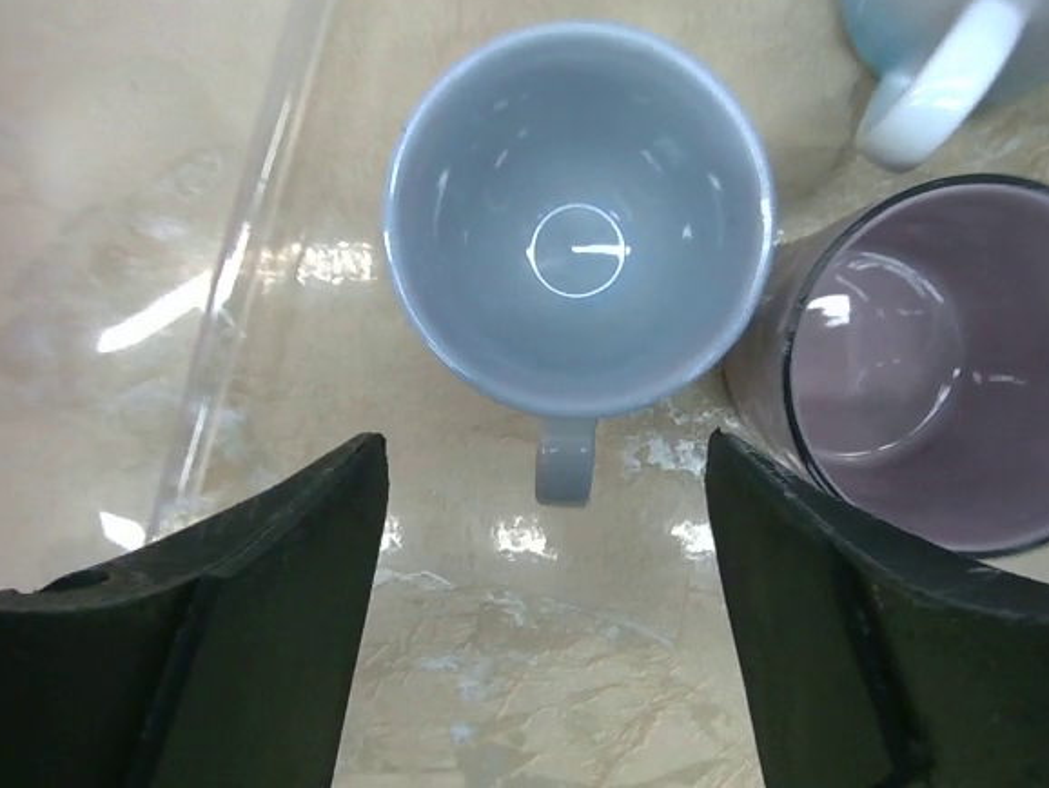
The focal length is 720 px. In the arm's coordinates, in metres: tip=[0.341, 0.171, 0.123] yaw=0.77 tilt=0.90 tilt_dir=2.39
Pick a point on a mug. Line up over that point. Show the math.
Mug: at (579, 198)
Spot straight below the gripper: (550, 441)
Gap right in the image ≈ 0.006 m
Gap up in the image ≈ 0.068 m
Image right, in the arm's axes = (cos(yaw), sin(yaw)) = (cos(0.77), sin(0.77)) = (0.718, 0.696)
Image up, in the arm's axes = (-sin(yaw), cos(yaw)) = (-0.696, 0.718)
Move = gap right × image right + gap up × image up = 0.006 × (0.718, 0.696) + 0.068 × (-0.696, 0.718) = (-0.043, 0.053) m
Goal = tip + move = (0.341, 0.171) + (-0.043, 0.053) = (0.298, 0.224) m
Distance to move = √((-0.043)² + 0.053²) = 0.068 m
Lined up before moving (within 0.02 m)? 0.068 ≥ 0.02, so no
